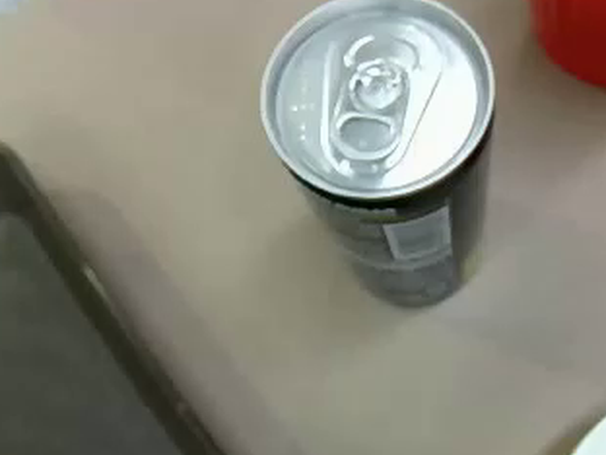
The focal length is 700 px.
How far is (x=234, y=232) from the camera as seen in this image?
0.268 m

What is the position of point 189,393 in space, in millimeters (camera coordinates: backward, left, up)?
(-247, 41, -59)

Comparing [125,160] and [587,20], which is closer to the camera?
[587,20]

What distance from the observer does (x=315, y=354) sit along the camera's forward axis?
0.819ft

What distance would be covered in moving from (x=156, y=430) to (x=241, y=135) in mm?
122

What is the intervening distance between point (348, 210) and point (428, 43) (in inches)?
1.76

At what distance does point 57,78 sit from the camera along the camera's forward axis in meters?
0.300

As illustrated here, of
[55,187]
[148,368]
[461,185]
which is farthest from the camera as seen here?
[55,187]

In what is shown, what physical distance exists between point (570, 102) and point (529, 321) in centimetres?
9.5

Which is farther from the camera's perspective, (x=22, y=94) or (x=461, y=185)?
(x=22, y=94)

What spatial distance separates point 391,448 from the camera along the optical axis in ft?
0.775

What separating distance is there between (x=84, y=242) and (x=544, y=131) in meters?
0.189

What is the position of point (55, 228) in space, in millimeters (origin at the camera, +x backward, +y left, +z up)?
(-245, 90, 1)

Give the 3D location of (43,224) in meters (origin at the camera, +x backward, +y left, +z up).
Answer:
(-0.250, 0.096, 0.002)

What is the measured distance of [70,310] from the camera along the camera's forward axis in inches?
9.77

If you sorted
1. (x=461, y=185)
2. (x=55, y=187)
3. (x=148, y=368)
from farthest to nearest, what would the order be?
(x=55, y=187), (x=148, y=368), (x=461, y=185)

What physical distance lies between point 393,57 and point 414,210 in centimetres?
3.7

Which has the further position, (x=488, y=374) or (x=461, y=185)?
(x=488, y=374)

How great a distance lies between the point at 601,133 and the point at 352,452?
161mm

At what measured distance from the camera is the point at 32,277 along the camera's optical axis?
0.254 metres

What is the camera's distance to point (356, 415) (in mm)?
241

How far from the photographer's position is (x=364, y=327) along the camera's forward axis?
25.1cm

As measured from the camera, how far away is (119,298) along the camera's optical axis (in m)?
0.262
